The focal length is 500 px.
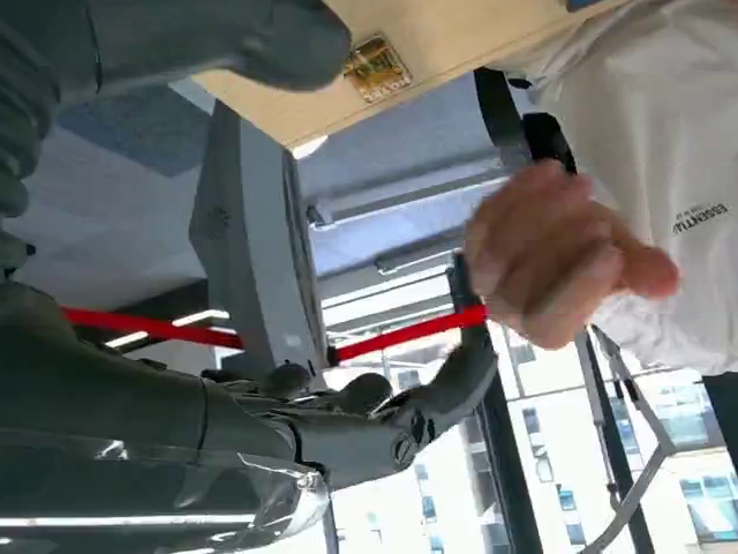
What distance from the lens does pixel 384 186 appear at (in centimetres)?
243.0

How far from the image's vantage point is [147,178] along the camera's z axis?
6.438 ft

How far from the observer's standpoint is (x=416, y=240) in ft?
10.790

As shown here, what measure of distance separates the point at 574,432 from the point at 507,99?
2.676m

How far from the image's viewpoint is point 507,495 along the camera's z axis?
2.952m

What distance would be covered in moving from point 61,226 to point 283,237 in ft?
4.445

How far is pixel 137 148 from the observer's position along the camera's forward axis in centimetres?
177.9

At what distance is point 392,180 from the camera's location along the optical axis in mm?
2396

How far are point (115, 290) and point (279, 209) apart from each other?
2034 millimetres

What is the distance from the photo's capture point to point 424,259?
3368mm

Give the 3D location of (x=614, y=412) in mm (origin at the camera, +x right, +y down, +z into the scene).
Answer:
(1323, 733, 2690)

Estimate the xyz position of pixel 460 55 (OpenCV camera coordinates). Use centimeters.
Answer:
(9.3, -22.5, 50.9)

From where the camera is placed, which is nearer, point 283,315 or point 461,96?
point 283,315

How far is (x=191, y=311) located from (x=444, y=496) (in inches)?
79.25

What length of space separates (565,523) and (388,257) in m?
1.939

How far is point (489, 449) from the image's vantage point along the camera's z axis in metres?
3.080

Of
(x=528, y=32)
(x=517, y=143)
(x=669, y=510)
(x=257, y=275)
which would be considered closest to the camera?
(x=528, y=32)

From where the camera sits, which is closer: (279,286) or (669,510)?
(279,286)

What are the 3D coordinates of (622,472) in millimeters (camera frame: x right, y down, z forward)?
(1266, 979, 2485)

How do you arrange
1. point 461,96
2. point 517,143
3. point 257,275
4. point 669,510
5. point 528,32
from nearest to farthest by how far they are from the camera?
point 528,32 < point 517,143 < point 257,275 < point 461,96 < point 669,510

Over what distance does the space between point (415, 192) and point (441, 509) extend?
206.0 centimetres

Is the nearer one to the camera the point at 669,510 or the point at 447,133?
the point at 447,133

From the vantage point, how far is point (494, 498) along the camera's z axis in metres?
3.094
